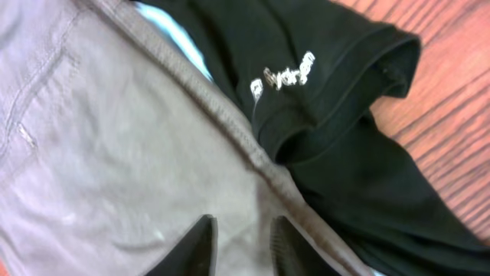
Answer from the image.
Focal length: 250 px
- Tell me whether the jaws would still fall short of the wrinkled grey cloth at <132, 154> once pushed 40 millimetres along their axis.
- yep
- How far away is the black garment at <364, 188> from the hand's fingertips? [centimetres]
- Around 9.0 centimetres to the black garment at <364, 188>.
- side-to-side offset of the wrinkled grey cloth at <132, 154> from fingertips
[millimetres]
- Maybe 74 millimetres left.
